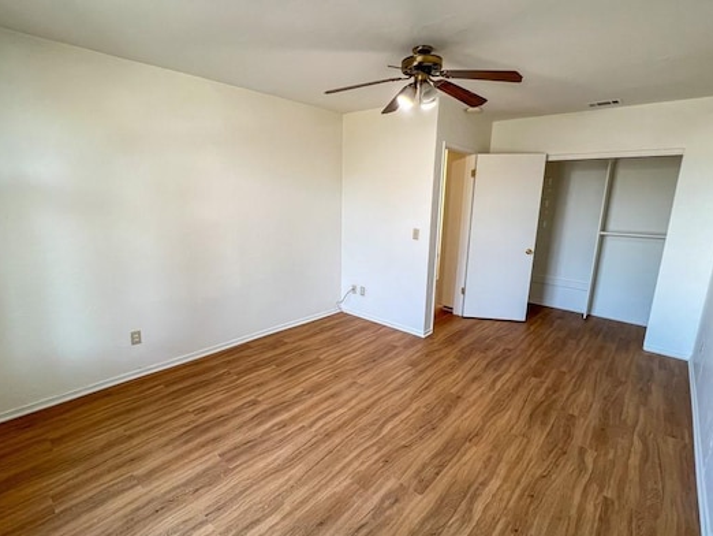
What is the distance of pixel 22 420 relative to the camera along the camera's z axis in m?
2.39

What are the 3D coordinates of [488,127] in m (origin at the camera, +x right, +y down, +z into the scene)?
(1.65, -1.75, 4.46)

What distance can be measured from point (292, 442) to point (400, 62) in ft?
8.77

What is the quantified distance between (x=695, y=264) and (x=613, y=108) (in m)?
1.73

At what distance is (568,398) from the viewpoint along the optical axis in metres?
2.79

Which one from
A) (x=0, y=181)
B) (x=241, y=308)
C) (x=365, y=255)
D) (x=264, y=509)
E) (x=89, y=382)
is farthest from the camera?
(x=365, y=255)

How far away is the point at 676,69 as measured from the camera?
254cm

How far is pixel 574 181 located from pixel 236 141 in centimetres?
426

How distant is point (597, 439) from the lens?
7.60 feet

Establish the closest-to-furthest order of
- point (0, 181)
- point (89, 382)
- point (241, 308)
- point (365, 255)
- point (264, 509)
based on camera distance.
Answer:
point (264, 509) < point (0, 181) < point (89, 382) < point (241, 308) < point (365, 255)

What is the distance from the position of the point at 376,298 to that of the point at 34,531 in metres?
3.31

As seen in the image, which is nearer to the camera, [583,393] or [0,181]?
[0,181]

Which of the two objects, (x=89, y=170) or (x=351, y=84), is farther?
(x=351, y=84)

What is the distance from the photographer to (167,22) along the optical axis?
2029 millimetres

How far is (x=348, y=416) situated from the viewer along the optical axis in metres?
2.52

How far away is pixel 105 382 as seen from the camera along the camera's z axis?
2.78m

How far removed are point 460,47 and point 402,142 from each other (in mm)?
1523

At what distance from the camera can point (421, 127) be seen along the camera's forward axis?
3.59m

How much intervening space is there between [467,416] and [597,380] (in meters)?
1.40

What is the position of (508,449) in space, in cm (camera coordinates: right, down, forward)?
(97, 115, 222)

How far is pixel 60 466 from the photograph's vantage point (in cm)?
201

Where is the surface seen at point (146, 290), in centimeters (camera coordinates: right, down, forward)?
(-173, 19, 291)
